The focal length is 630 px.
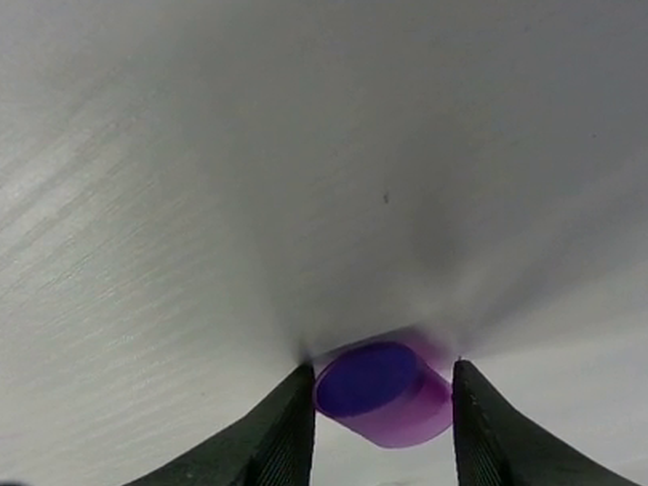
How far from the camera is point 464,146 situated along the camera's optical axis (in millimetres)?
84

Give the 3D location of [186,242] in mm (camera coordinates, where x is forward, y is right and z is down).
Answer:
(97, -20, 0)

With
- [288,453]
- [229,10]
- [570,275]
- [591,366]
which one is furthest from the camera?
[591,366]

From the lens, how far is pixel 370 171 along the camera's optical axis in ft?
0.28

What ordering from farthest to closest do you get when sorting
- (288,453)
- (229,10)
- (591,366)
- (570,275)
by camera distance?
(591,366)
(570,275)
(288,453)
(229,10)

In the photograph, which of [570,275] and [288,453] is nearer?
[288,453]

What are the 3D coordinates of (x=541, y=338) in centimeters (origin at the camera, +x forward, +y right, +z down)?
(14.2, 5.1, 2.2)

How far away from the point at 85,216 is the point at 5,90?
23 millimetres

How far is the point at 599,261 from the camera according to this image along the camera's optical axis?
0.11 metres

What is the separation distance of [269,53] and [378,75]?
1.2 centimetres

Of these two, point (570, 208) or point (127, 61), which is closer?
point (127, 61)

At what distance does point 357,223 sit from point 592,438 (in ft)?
0.62

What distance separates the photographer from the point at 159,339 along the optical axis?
123 mm

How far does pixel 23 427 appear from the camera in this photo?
6.14 inches

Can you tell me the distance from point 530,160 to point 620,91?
1.5 centimetres

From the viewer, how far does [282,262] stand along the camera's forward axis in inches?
4.10

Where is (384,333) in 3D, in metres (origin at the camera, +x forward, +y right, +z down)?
(0.131, 0.013, 0.019)

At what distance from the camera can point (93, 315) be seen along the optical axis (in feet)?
0.37

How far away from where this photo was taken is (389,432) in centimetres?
14.4

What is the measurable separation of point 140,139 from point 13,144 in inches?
0.56

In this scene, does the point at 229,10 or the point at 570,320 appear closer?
the point at 229,10

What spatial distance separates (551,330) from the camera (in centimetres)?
13.8

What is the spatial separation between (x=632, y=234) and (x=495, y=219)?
28 mm
